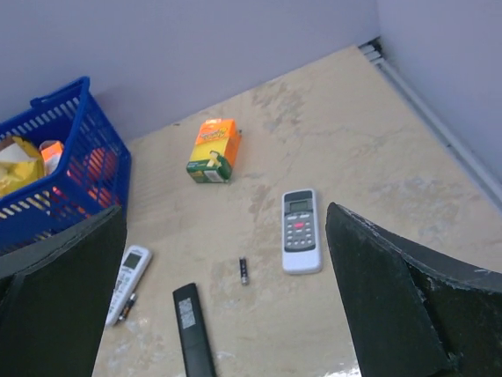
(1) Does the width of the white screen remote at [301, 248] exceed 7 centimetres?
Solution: Nope.
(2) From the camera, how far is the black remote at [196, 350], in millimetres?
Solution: The black remote at [196, 350] sits about 457 millimetres away.
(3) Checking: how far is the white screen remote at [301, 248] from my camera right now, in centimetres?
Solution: It's 48 centimetres away.
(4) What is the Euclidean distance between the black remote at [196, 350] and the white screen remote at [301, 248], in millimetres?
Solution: About 196 millimetres.
